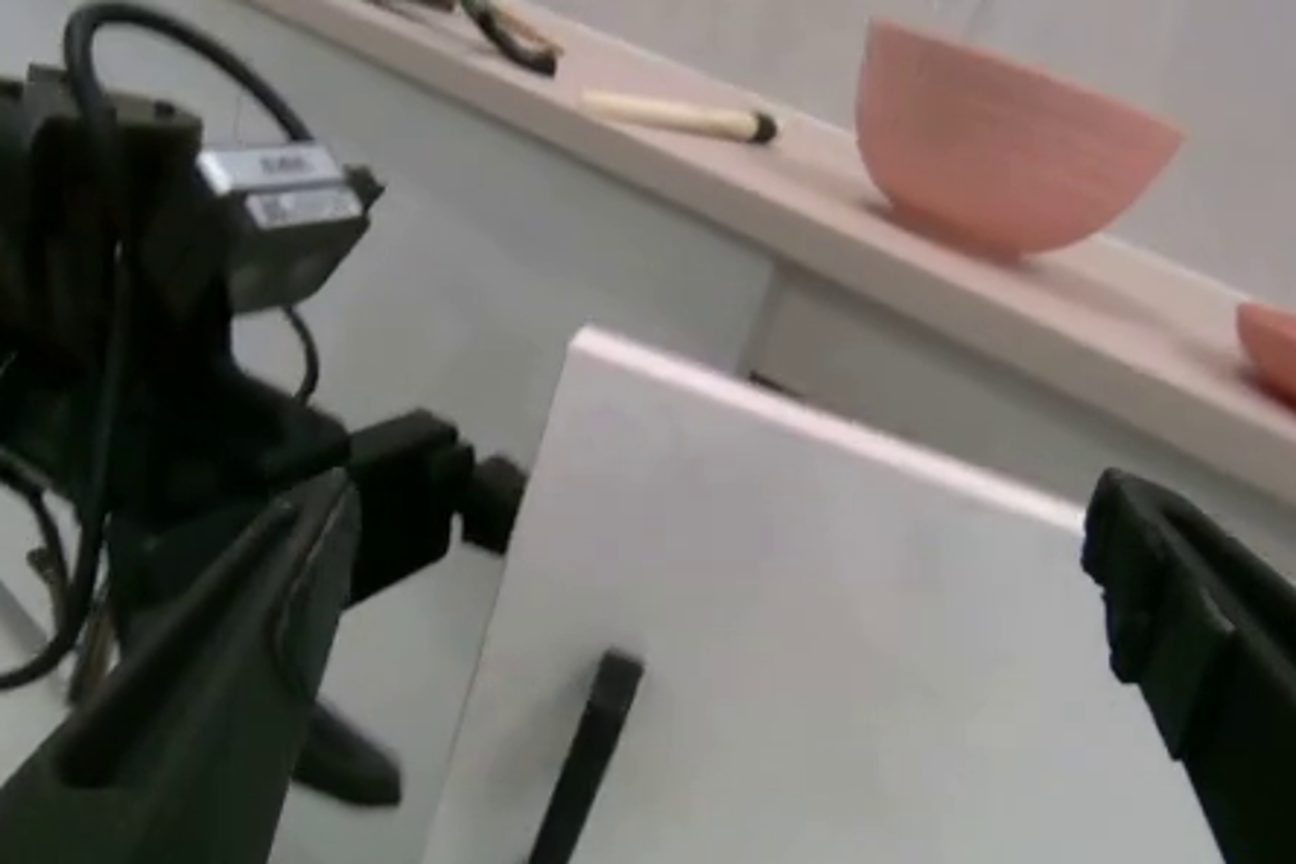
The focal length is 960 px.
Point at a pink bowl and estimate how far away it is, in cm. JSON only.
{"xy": [1014, 138], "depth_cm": 36.9}
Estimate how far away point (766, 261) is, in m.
0.38
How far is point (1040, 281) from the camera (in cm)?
41.6
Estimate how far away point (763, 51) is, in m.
0.99
